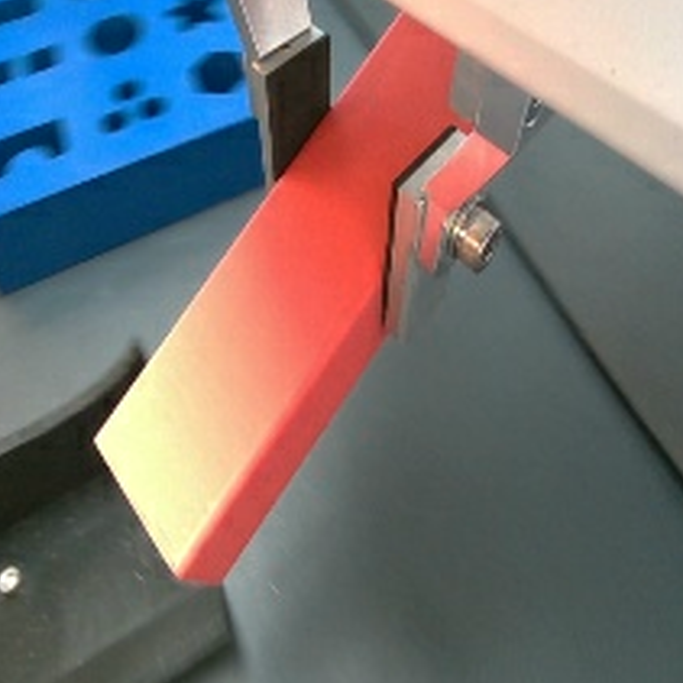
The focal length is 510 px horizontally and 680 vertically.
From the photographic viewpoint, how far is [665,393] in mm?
295

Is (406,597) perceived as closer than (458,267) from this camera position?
Yes

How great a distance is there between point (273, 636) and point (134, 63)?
12.67 inches

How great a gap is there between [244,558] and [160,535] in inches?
6.23

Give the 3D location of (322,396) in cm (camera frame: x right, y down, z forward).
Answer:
(-0.5, 1.1, 13.5)

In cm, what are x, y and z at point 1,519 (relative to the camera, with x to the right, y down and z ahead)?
(-18.2, 7.2, 26.2)

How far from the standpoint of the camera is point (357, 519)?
0.927 feet

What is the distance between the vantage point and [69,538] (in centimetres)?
26.8

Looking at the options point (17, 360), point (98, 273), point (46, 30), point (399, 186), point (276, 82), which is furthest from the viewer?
point (46, 30)

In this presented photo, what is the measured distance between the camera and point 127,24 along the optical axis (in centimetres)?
41.0

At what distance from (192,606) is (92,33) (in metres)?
0.349

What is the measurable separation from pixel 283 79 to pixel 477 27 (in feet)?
0.245

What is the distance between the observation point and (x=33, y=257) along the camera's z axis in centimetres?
33.9

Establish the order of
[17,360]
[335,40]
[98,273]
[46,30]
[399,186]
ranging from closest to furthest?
[399,186], [17,360], [98,273], [46,30], [335,40]

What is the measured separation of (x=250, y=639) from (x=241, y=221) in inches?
8.71

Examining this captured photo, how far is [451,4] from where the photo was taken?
73 mm

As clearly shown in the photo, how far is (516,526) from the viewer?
0.282 meters

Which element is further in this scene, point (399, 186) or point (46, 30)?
point (46, 30)

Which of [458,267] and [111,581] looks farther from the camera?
[458,267]

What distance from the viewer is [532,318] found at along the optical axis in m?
0.342

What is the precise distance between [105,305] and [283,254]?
25.2 centimetres

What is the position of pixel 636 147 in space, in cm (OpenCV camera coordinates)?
(3.7, -1.9, 6.5)

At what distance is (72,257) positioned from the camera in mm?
353
